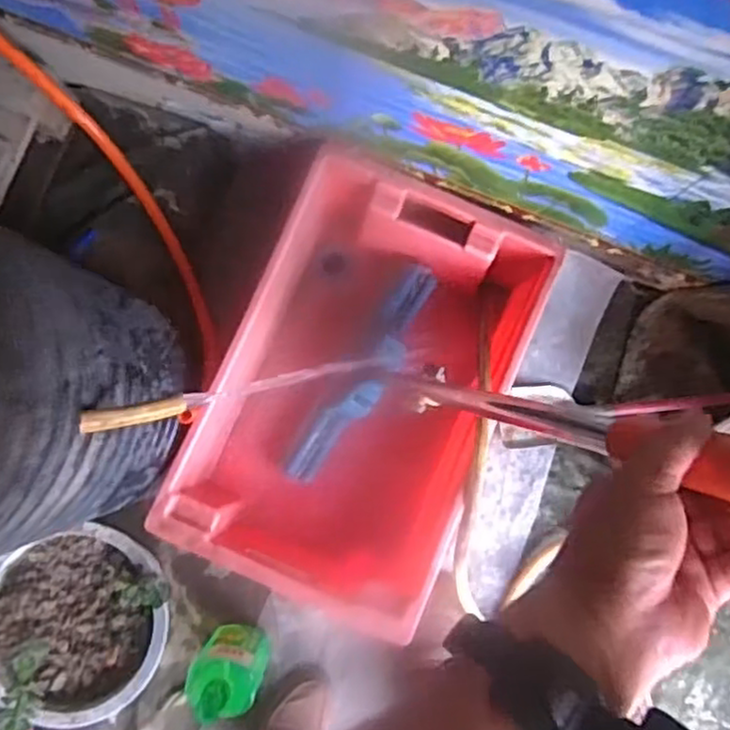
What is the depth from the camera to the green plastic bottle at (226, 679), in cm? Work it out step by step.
Opposite edges: (228, 624), (228, 719)
Real size across the view ≈ 13.6 cm
Size in pixels = 719 − 624 = 95 px
Focal length ≈ 710 px
Depth = focal length × real size ÷ size in pixels = 710 × 13.6 ÷ 95 = 101.6 cm
